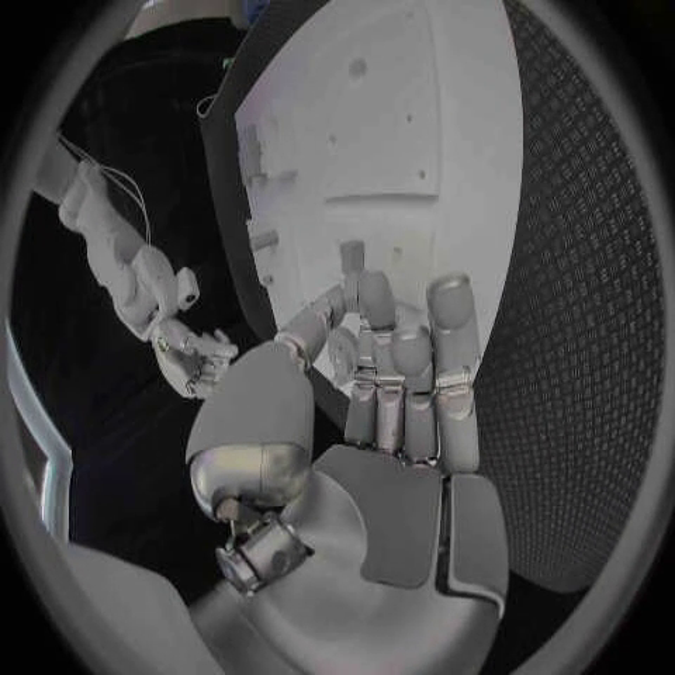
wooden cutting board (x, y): No wooden cutting board in view
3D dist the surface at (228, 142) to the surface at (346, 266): 0.372 meters
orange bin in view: No
